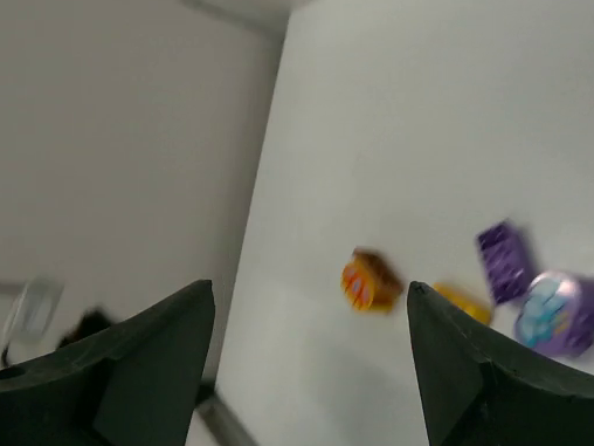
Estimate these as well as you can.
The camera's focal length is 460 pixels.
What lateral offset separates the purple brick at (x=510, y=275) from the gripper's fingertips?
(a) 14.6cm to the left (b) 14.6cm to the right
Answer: b
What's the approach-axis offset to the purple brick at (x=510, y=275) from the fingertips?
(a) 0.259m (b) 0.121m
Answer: b
